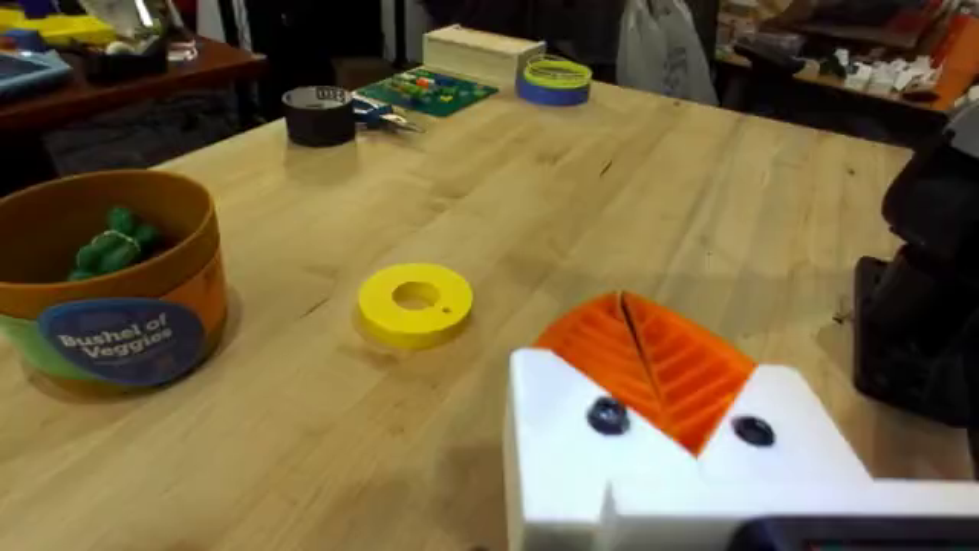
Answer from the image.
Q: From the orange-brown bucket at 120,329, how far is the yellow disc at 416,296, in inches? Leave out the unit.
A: 8.0
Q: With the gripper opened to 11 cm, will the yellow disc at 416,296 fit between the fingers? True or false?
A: true
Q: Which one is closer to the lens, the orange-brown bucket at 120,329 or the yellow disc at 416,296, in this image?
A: orange-brown bucket
